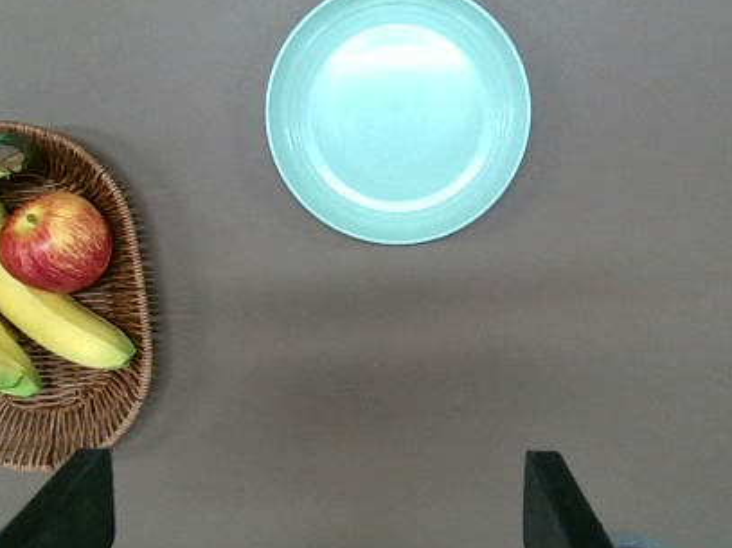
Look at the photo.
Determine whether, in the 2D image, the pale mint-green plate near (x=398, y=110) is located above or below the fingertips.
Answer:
above
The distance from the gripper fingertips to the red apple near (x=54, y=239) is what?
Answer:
approx. 396 mm
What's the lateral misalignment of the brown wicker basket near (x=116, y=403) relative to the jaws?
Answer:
left: 190 mm
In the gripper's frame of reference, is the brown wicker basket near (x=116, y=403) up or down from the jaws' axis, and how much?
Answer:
down: 133 mm
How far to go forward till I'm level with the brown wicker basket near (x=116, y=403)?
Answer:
approx. 382 mm
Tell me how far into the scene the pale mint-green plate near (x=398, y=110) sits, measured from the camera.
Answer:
approx. 540 mm
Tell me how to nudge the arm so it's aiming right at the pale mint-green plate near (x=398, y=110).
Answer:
right: 35 mm, up: 99 mm
